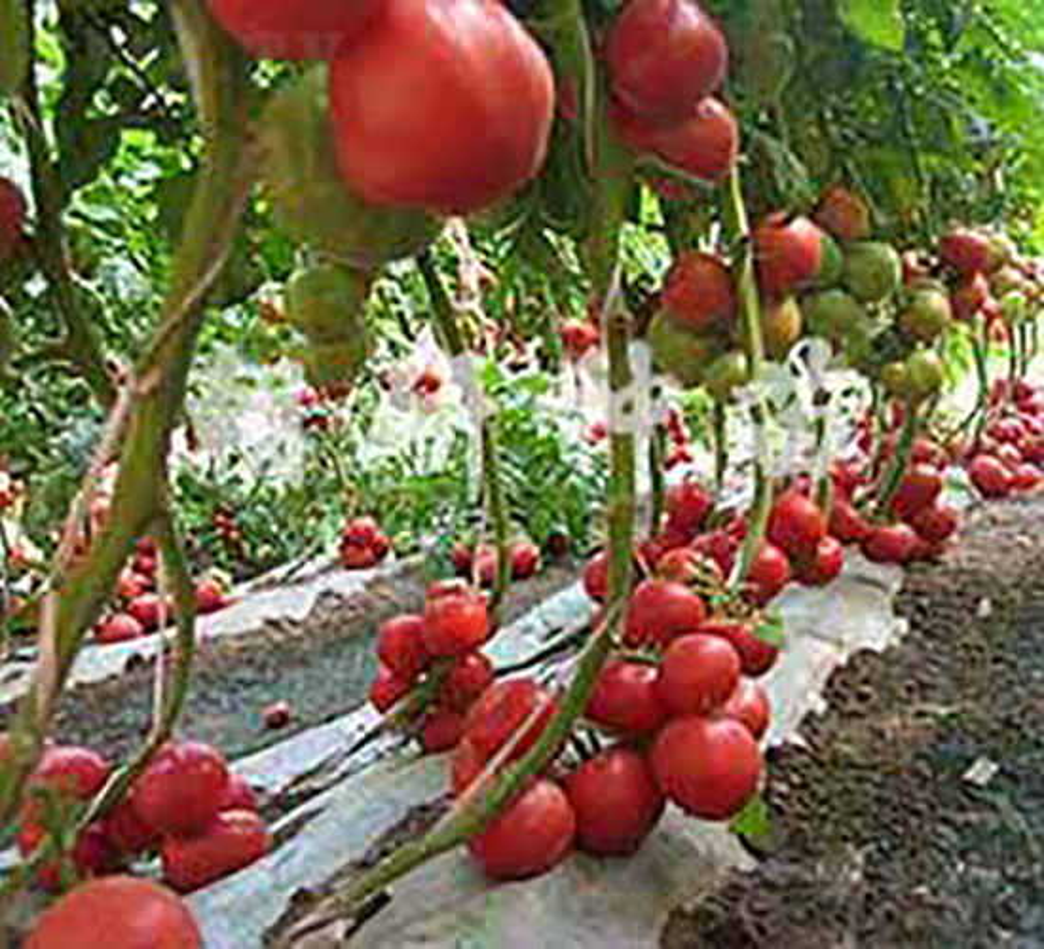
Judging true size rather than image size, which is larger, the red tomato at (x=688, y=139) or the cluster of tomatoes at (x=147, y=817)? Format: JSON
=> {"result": "cluster of tomatoes"}
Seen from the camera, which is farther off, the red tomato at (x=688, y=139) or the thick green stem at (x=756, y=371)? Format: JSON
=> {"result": "thick green stem"}
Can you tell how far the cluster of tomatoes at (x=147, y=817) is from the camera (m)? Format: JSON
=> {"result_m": 1.37}
